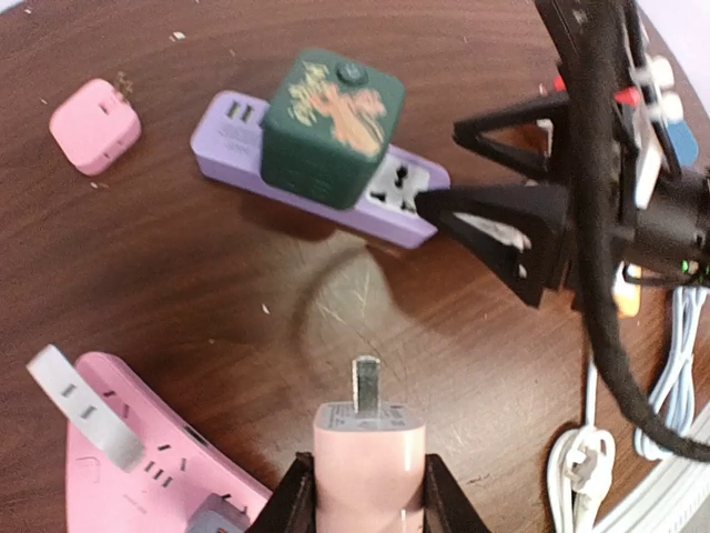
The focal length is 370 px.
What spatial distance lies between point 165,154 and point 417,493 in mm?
246

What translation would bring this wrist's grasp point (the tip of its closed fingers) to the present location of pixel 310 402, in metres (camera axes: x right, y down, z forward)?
(-0.034, 0.023, 0.123)

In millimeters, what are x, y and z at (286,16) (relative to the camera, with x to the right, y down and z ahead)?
(-66, -222, 259)

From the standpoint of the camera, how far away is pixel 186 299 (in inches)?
8.30

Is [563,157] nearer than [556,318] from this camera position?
Yes

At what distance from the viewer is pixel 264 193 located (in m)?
0.227

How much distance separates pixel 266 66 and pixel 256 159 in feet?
0.341

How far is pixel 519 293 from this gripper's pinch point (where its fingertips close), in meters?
0.120

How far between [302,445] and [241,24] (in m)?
0.320

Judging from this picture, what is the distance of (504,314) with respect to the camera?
0.253 m

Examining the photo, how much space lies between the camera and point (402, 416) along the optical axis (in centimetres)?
8.4

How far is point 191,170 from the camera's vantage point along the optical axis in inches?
8.80

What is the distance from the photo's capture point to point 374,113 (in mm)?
154

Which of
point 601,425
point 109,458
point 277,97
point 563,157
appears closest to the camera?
point 109,458

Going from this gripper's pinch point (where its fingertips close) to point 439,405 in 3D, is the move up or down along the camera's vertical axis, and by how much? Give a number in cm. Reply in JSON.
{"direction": "down", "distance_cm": 3.1}

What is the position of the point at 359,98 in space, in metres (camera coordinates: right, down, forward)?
(-0.002, -0.080, 0.154)

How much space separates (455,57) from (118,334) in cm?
34.2

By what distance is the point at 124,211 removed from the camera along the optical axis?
0.688ft

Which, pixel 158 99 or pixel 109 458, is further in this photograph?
pixel 158 99

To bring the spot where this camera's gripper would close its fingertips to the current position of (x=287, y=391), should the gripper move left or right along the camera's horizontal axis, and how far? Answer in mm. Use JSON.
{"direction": "left", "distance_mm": 47}

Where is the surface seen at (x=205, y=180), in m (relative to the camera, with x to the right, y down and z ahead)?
(-0.104, -0.064, 0.225)

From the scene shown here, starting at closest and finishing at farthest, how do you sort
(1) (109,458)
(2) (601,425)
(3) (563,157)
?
1. (1) (109,458)
2. (3) (563,157)
3. (2) (601,425)

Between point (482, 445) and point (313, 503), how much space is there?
18.8cm

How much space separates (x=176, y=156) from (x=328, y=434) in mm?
222

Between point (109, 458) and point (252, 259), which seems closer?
point (109, 458)

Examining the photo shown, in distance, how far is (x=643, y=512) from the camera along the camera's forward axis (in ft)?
0.836

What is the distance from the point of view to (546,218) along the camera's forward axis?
0.128 m
